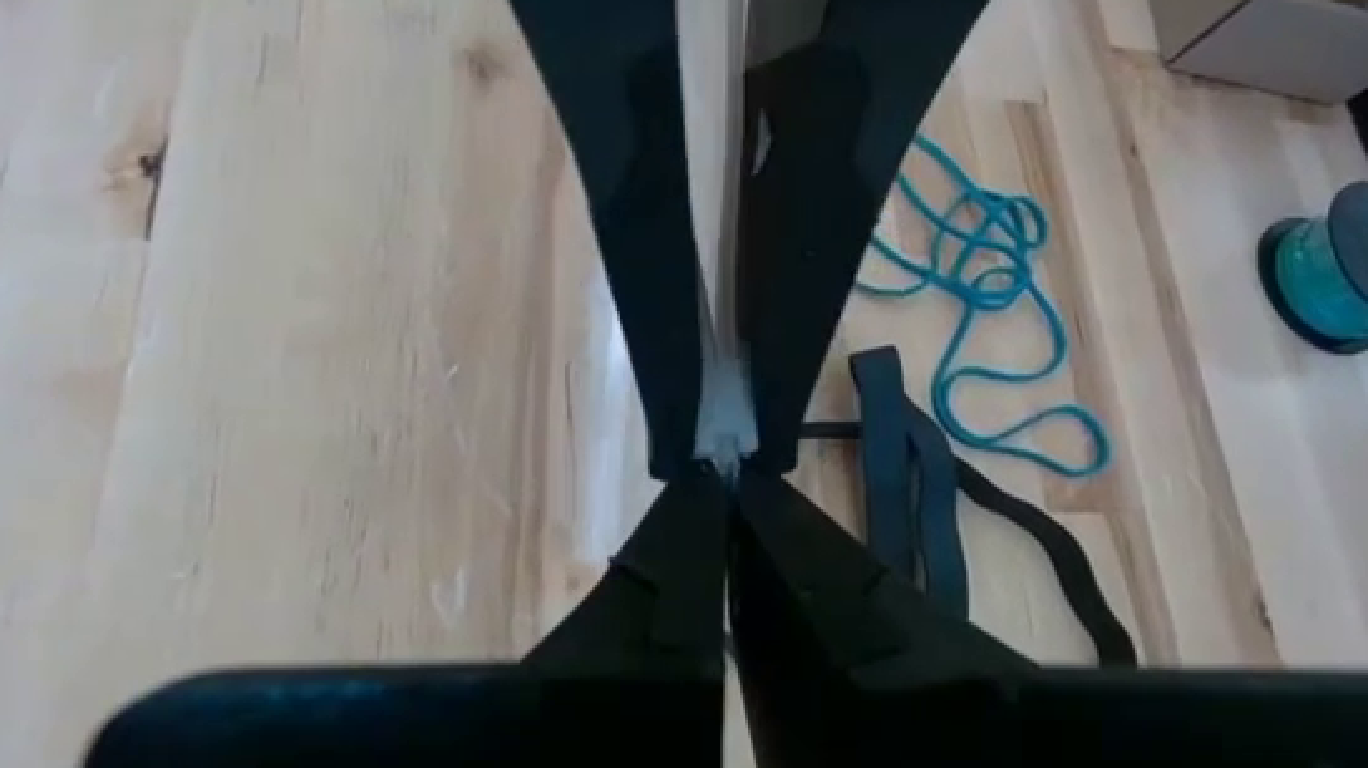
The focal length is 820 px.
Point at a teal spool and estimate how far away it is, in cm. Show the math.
Pixel: (1321, 294)
Endpoints: (1287, 232), (1353, 339)
Size in pixels = √((1353 − 1287)² + (339 − 232)²) = 126 px
Actual size ≈ 5.3 cm
Depth = focal length × actual size / size in pixels = 820 × 5.3 / 126 = 34.5 cm
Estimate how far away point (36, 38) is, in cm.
26.9
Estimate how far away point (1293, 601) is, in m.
0.309
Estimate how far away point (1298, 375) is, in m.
0.349
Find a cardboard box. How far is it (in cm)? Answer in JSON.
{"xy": [1253, 31], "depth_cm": 36.9}
